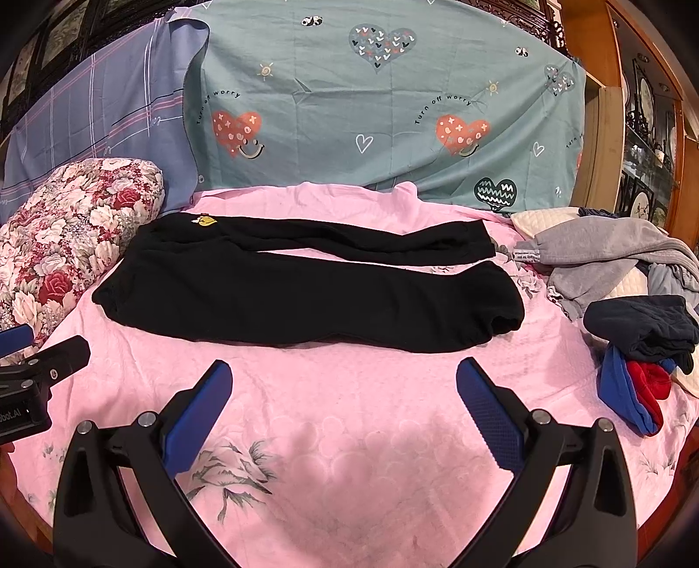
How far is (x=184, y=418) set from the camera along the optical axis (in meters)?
0.067

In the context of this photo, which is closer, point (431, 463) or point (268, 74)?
point (431, 463)

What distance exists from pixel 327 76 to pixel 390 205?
1.186ft

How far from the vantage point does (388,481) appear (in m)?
0.170

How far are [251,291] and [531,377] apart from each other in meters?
0.389

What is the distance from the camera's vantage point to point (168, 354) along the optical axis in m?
0.268

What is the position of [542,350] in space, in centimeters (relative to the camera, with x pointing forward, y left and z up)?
(29.4, -27.4, -9.2)

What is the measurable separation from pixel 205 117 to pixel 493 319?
793mm

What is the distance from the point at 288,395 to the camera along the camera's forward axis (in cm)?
24.5

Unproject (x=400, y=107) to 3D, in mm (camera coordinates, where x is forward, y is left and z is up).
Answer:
(554, -134, 437)

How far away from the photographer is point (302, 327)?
1.040 ft

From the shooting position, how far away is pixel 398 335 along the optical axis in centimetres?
31.7

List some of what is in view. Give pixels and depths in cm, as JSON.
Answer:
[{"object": "pink bed sheet", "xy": [349, 414], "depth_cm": 23.0}, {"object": "black pants", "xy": [305, 293], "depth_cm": 37.1}]

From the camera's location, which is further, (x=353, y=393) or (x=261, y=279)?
(x=261, y=279)

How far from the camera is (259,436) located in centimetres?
20.2

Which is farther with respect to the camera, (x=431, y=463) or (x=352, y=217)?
(x=352, y=217)

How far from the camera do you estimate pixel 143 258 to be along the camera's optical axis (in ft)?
1.315

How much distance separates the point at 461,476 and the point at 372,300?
0.252m
